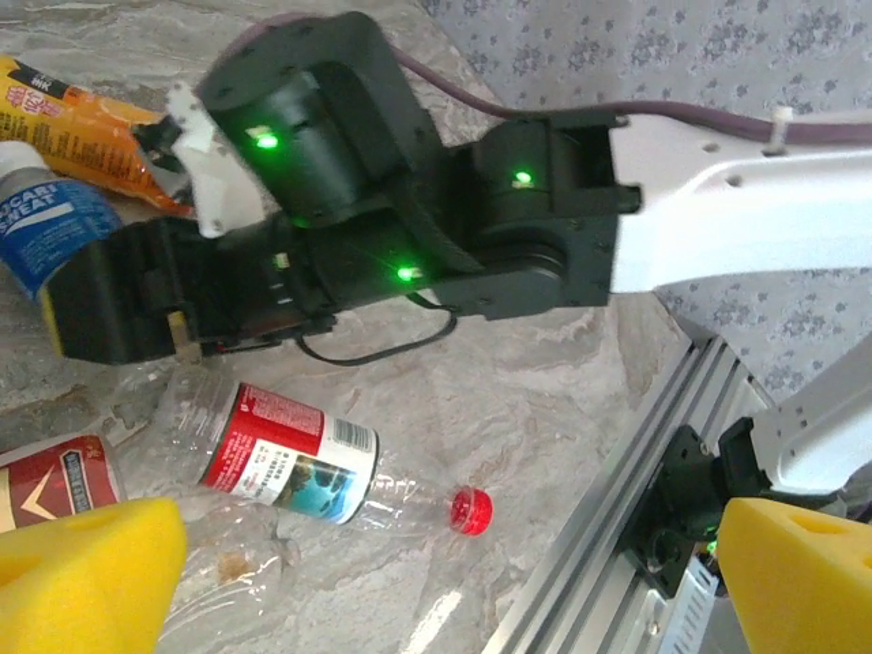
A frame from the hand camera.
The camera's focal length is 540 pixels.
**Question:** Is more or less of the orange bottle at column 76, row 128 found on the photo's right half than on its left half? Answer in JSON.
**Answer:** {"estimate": "less"}

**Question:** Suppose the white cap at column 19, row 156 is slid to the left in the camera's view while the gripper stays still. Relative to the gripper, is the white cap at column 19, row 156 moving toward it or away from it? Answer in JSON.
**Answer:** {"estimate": "away from it"}

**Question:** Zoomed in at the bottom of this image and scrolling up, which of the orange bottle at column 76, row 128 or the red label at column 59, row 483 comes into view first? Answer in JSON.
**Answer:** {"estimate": "the red label"}

